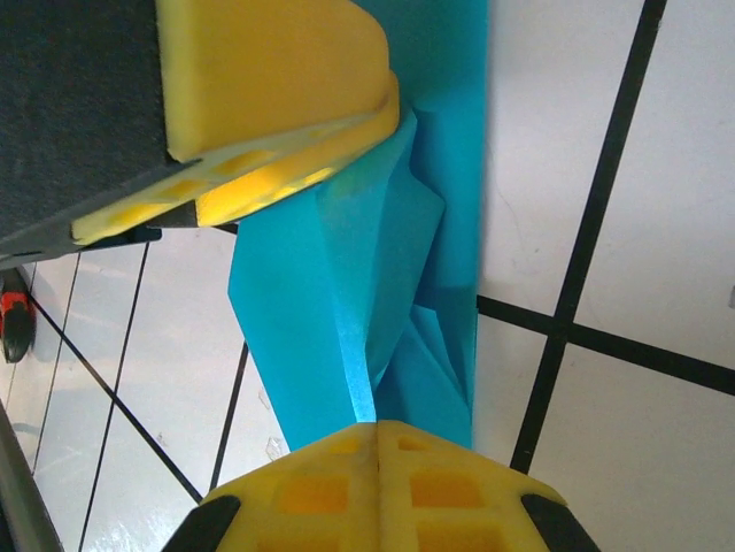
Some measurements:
what depth is point (210,390) at
A rough figure will do.
about 17 cm
what depth is point (385,225) at
A rough figure will do.
about 10 cm
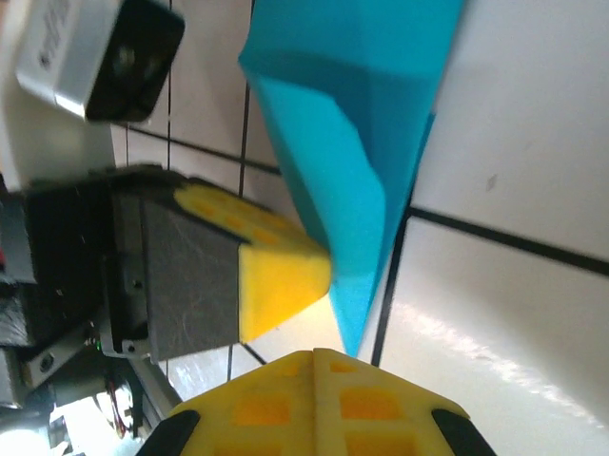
what depth is point (186,280) at
A rough figure will do.
about 12 cm
what depth is point (437,400) at
A rough figure will do.
about 6 cm
